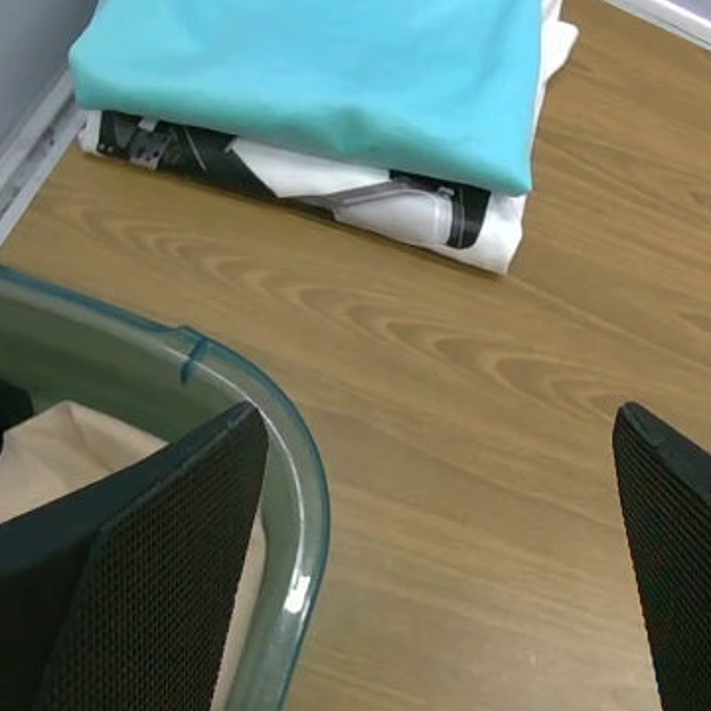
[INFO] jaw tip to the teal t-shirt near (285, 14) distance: 13 inches
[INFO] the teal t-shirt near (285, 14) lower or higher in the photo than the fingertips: higher
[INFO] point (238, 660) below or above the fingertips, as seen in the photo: below
